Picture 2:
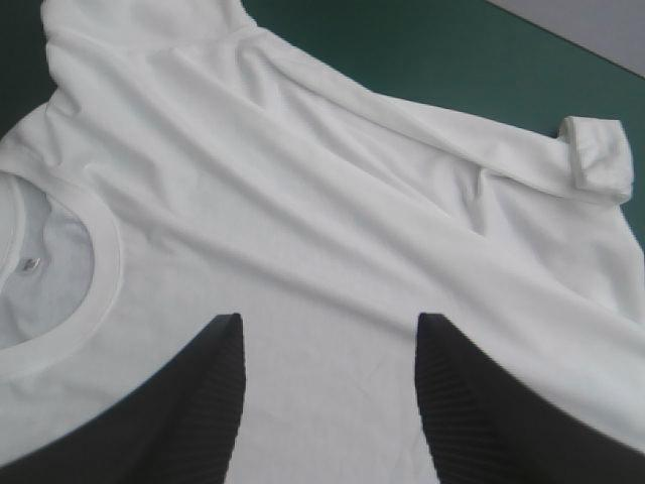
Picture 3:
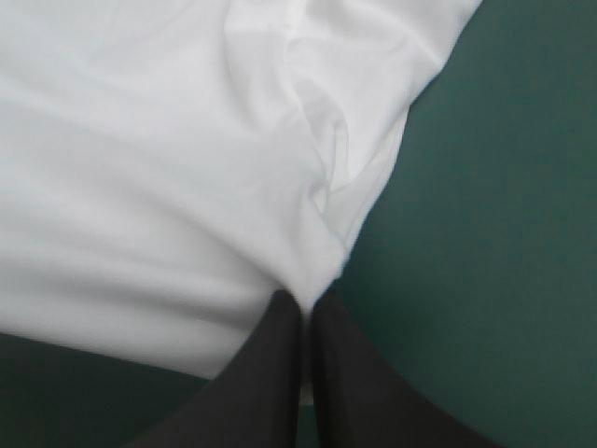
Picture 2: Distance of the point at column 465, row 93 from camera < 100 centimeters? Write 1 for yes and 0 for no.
1
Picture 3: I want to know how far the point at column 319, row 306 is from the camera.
10.6 centimeters
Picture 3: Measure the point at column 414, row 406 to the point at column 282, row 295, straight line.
5.0 centimeters
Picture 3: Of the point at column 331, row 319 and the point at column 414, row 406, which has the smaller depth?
the point at column 414, row 406
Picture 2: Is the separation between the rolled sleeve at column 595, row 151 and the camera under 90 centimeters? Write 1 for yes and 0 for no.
1
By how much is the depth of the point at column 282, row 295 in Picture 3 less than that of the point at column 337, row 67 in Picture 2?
35.6 centimeters
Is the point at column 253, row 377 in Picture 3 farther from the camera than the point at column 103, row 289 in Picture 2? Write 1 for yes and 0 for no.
0
